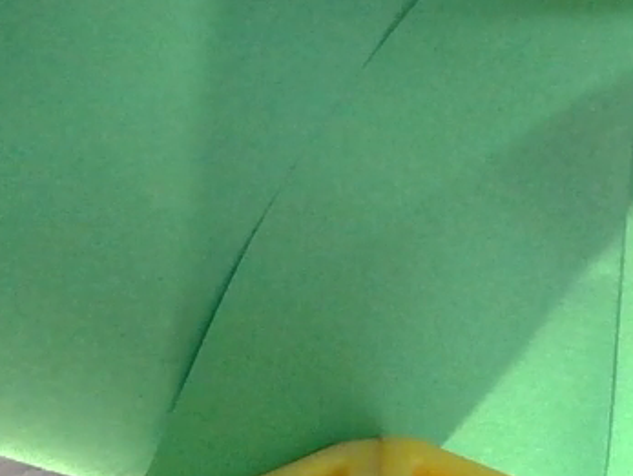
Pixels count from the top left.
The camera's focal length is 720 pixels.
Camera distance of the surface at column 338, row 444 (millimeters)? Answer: 88
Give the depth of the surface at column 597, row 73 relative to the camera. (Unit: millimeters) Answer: 85
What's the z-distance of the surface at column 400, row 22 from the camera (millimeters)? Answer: 76
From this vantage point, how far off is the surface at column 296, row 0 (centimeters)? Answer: 7.1
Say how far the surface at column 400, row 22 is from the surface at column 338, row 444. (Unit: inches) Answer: 2.0
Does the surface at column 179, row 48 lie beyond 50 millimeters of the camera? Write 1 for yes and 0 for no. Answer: 1
